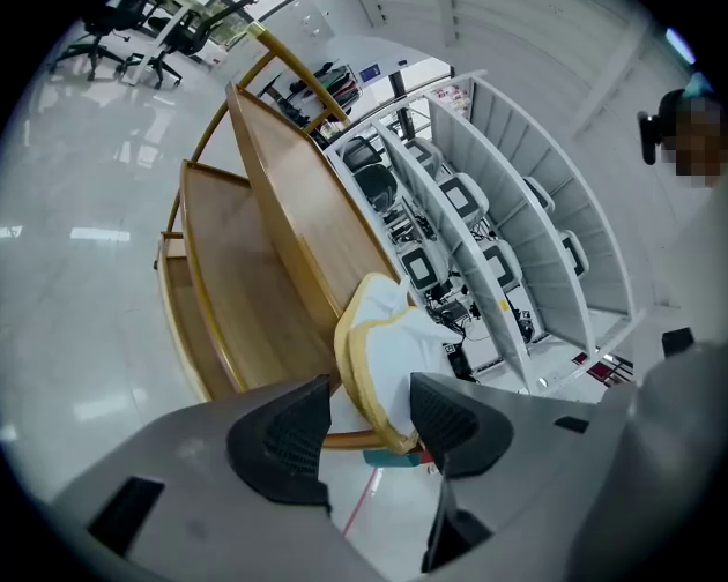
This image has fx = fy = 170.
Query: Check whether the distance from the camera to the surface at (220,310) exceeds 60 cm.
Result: nope
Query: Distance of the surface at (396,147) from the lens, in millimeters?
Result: 836
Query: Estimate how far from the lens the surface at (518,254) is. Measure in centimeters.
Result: 102
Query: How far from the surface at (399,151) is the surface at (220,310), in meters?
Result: 1.11
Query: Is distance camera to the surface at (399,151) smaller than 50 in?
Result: yep
